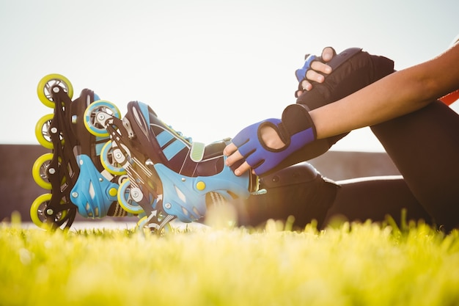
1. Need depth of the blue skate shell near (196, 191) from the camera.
about 85.2 cm
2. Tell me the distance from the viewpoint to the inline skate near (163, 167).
about 86.9 cm
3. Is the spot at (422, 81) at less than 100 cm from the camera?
yes
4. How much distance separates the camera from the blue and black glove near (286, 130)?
about 78.6 cm
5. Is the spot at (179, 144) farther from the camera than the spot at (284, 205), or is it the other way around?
the spot at (284, 205)
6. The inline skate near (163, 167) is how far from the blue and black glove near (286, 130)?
about 27.1 cm
